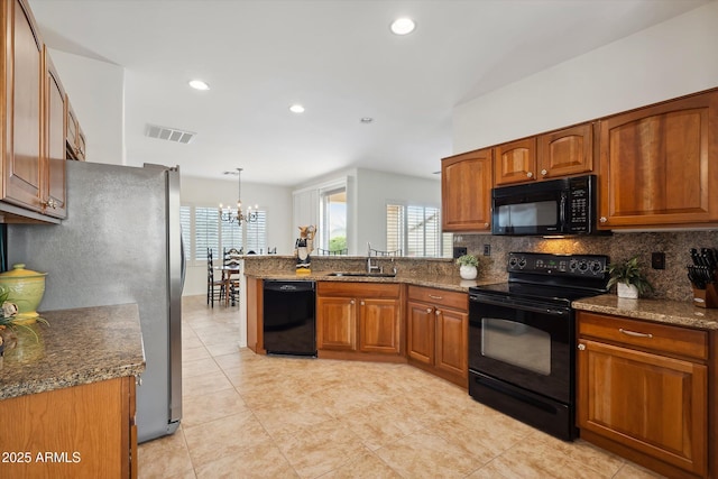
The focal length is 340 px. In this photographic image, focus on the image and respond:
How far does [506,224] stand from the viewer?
2787 millimetres

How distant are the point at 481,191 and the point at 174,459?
9.68 ft

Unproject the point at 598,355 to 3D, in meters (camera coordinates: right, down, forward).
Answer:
(1.43, 0.69, 2.01)

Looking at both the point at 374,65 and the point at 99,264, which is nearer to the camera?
the point at 99,264

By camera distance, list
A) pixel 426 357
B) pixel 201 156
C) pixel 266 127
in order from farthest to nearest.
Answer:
pixel 201 156 > pixel 266 127 > pixel 426 357

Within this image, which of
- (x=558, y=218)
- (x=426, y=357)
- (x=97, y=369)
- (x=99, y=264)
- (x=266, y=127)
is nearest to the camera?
(x=97, y=369)

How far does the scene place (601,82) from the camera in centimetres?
251

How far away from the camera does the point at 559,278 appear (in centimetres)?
268

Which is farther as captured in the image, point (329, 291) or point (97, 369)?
point (329, 291)

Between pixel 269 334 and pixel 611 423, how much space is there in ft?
9.70

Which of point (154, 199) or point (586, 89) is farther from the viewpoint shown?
point (586, 89)

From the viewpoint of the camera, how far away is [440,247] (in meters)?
7.68

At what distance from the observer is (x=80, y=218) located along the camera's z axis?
6.37 feet

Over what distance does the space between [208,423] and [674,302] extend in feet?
10.4

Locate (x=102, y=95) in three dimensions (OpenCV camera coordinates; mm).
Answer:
(-2089, -1170, 2740)

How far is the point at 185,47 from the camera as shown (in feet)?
8.23

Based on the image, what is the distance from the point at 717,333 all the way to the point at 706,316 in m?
0.11

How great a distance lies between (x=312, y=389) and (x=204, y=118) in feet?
10.7

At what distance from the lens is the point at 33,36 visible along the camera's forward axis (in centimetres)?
127

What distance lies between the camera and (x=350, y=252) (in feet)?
21.8

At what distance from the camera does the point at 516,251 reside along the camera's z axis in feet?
10.0

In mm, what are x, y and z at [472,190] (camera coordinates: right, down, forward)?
(1043, -452, 3080)

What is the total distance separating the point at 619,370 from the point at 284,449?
2.01 metres
